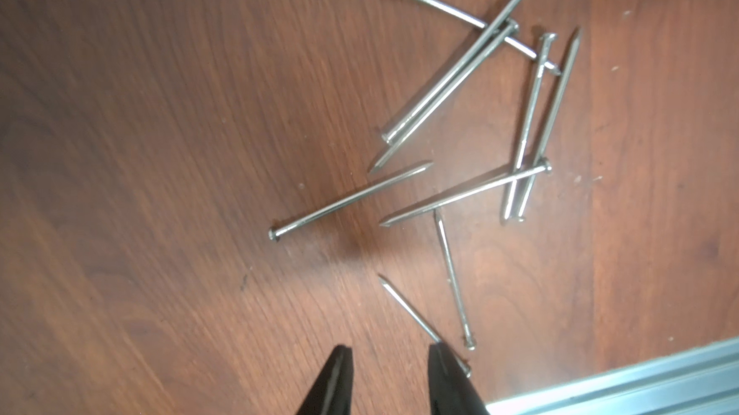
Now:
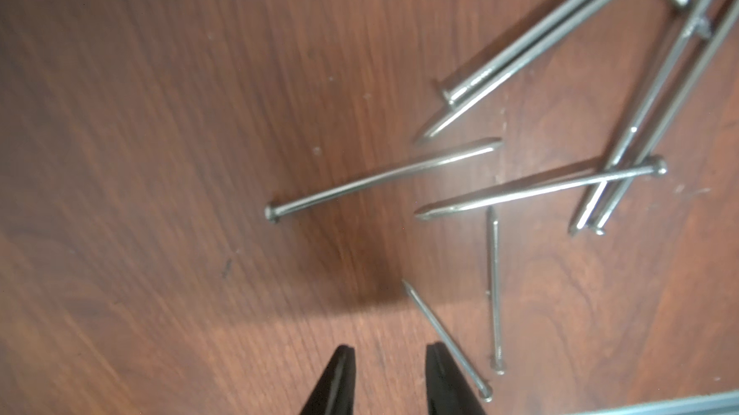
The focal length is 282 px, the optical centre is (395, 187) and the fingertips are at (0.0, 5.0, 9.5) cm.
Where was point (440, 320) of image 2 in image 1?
[415, 309]
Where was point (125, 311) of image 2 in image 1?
[169, 327]
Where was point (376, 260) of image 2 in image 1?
[356, 263]
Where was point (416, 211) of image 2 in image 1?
[379, 221]
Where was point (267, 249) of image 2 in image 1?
[273, 263]
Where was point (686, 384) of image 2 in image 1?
[644, 347]
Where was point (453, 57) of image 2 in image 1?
[386, 111]
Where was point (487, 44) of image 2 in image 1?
[408, 99]
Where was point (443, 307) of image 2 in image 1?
[415, 296]
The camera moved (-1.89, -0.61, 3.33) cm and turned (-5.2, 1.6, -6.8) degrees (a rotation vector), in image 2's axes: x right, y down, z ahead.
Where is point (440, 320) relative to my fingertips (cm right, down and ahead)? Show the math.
Match in image 1: (415, 309)
Lens distortion: small
Corrected for the turn = (415, 309) rotated by (5.2, -1.6, 6.8) degrees = (394, 281)
Parallax in x = 394 − 440 = -46 px
Pixels from centre = 394 − 395 = -1 px
Depth = (focal length × move right − pixels from centre × move ahead) ÷ parallax = (282 × (-1.89) − (-1) × 3.33) ÷ (-46) = (-532.98 − (-3.33)) ÷ (-46) = -529.65 ÷ (-46) = 11.5 cm
Right of the camera ≈ 1.8 cm
Down from the camera ≈ 5.1 cm
From the fingertips = (right, down, depth) − fingertips = (1.8, 5.1, 11.5) − (0.0, 5.0, 9.5) = (1.8, 0.1, 2.0) cm
If I closed now, would that point be between the fingertips? no
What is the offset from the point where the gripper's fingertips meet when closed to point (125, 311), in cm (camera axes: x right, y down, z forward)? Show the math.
Match in image 1: (169, 327)
Lens distortion: small, but non-square pixels can throw off triangulation
Depth by eye ≈ 10.7 cm
Right of the camera ≈ -10.3 cm
Down from the camera ≈ 4.4 cm
From the fingertips = (right, down, depth) − fingertips = (-10.3, 4.4, 10.7) − (0.0, 5.0, 9.5) = (-10.3, -0.6, 1.2) cm
If I closed now, would that point be between the fingertips? no
